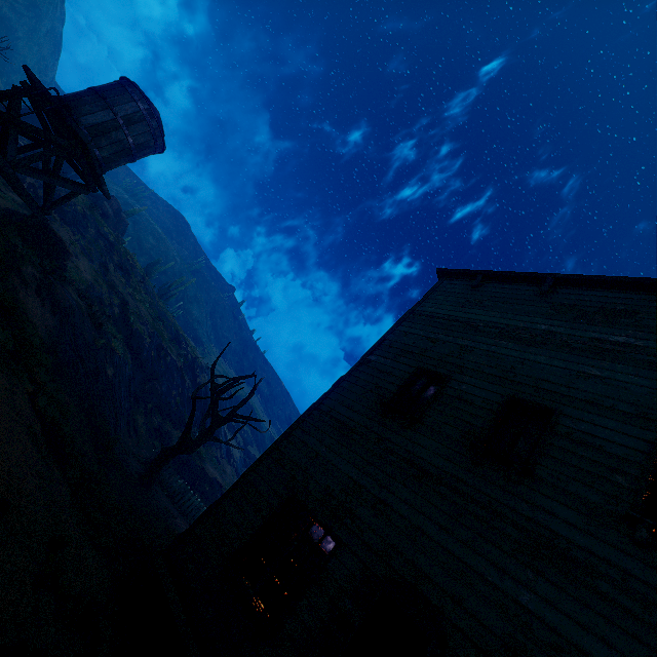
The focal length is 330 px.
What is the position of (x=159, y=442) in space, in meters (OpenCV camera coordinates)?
(-10.68, 7.24, 20.78)

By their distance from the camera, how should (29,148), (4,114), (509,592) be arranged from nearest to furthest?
(509,592), (4,114), (29,148)

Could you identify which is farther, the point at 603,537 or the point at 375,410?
the point at 375,410

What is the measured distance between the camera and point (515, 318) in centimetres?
778

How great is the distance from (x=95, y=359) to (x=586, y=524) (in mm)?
16835

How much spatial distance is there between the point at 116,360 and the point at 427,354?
16520 mm

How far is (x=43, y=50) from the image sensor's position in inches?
2506

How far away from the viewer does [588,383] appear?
577cm

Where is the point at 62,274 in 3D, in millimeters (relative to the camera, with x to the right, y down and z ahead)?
(-12367, -2502, 15250)

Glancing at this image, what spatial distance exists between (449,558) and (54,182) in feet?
49.5

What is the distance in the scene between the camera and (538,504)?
15.0 feet

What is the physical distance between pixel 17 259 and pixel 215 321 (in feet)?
230

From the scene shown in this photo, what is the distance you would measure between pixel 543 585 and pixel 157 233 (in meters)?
68.2

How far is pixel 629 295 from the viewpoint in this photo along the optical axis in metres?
7.09

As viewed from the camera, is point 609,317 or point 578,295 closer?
point 609,317

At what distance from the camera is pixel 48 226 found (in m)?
14.1

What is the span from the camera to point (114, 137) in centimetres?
1169

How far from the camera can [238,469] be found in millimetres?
37938

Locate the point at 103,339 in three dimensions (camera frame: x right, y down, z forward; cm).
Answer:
(-1115, 53, 1625)

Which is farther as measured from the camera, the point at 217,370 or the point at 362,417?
the point at 217,370

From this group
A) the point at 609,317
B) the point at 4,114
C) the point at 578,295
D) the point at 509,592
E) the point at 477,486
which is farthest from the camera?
the point at 4,114

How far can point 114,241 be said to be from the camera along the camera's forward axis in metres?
26.7

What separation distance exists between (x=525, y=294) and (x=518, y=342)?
6.30 feet
